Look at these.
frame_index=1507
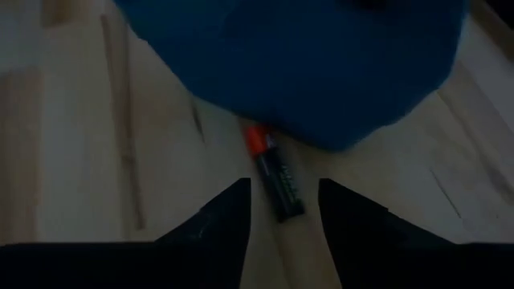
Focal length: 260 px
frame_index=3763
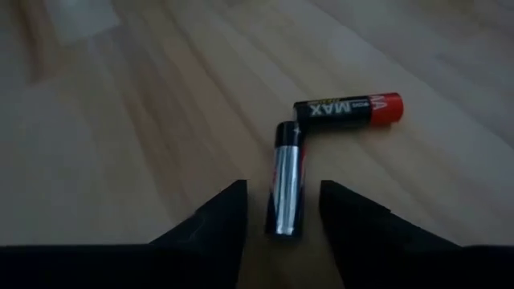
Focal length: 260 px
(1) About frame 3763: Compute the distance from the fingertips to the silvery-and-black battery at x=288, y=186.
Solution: 0.9 centimetres
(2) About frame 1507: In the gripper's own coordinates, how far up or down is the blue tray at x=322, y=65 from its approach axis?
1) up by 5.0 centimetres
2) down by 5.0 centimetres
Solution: 1
